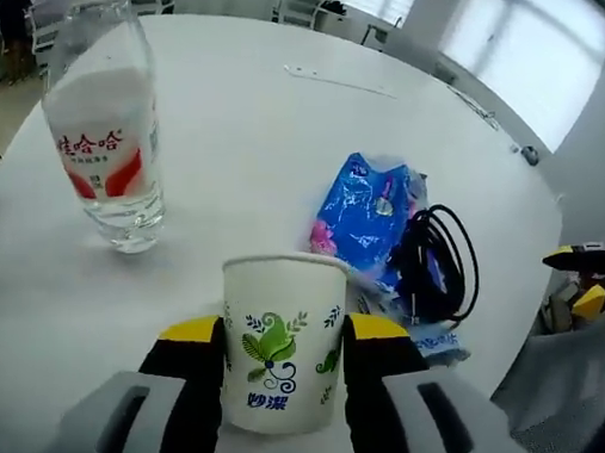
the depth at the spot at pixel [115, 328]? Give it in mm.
Looks like 116 mm.
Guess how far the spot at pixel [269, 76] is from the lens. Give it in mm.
Approximately 374 mm.
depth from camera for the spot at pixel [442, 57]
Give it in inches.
Depth: 80.0 in.
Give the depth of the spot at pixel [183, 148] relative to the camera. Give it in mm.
The camera is 219 mm from the spot at pixel [183, 148].
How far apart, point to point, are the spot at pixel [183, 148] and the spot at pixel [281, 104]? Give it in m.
I get 0.168 m.
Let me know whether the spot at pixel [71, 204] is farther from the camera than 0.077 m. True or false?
true
